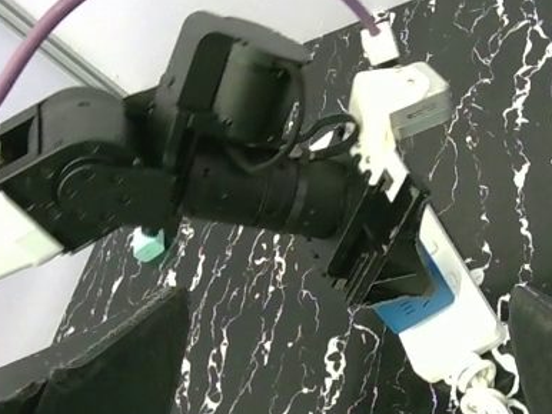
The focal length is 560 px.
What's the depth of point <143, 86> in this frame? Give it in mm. 1112mm.
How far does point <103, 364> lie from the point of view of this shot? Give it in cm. 10.4cm, roughly.
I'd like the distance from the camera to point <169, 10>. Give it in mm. Depth: 924mm.
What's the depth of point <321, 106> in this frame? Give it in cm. 78.3cm or so.
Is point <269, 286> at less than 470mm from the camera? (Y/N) N.
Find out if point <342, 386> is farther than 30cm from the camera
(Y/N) Y.
